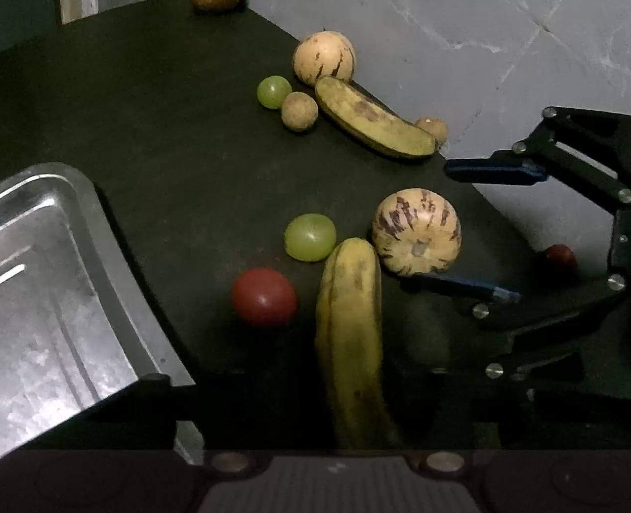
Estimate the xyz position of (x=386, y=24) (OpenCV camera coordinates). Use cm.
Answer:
(5.7, -19.8, 26.4)

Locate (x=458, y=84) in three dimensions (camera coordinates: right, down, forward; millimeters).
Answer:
(112, -138, 253)

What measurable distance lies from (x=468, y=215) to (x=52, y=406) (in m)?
0.29

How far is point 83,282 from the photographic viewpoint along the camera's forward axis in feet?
0.52

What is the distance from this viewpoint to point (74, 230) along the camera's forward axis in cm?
16.7

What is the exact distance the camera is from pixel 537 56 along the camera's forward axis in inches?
7.66

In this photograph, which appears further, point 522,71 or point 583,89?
point 522,71

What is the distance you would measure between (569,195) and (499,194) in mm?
62

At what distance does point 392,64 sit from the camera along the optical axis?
0.930 ft

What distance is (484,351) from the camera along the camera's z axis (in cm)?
20.5

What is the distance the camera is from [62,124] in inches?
7.98

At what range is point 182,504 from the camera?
4.4cm

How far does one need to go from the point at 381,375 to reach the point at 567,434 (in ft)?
0.30

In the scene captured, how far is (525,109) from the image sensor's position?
0.22 meters

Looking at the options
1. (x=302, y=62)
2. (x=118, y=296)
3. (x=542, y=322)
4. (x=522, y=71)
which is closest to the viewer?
(x=542, y=322)

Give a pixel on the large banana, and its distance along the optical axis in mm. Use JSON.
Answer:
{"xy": [352, 344], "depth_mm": 149}

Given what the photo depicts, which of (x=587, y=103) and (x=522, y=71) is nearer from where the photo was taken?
(x=587, y=103)

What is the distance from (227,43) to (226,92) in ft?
0.28
